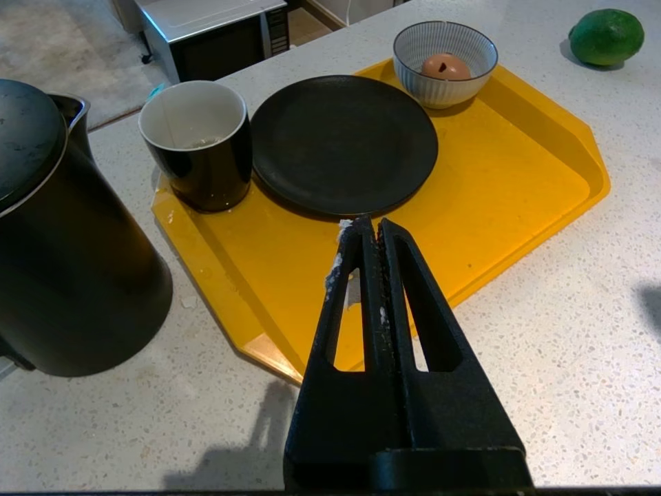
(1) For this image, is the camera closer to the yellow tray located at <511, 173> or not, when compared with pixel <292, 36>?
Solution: yes
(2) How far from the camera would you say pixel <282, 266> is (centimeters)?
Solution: 41.5 cm
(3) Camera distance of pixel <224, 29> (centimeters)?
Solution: 167.2 cm
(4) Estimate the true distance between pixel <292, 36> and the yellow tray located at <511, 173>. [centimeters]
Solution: 195.9 cm
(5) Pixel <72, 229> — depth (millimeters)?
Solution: 268 mm
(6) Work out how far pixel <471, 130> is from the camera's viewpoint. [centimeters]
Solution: 51.9 cm
